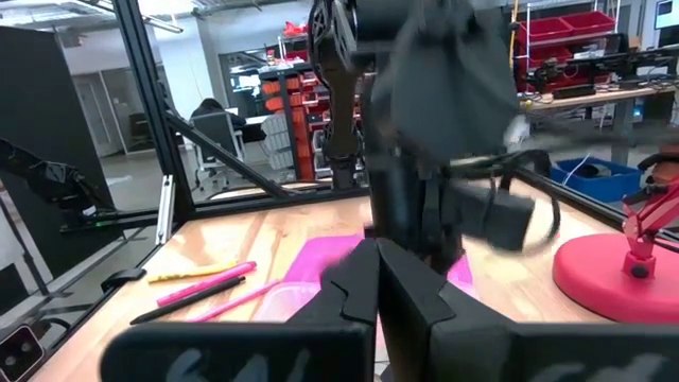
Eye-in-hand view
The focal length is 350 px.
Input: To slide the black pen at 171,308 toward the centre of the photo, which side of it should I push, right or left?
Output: left
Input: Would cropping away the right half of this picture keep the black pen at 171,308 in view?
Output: yes
